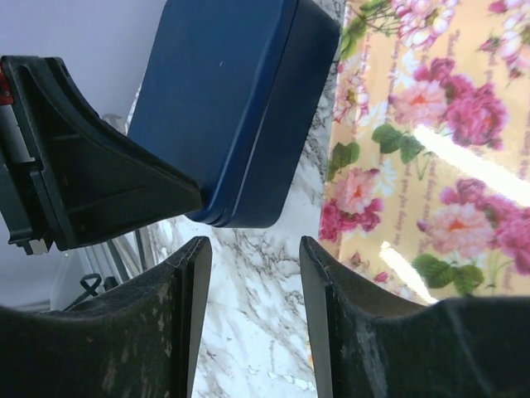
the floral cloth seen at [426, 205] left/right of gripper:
Right
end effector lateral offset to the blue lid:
Left: 3.2 centimeters
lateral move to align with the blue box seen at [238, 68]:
Left: 1.4 centimeters
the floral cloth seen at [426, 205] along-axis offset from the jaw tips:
4.3 centimeters
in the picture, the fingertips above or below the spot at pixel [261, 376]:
Above
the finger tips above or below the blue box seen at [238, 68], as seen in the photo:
Below
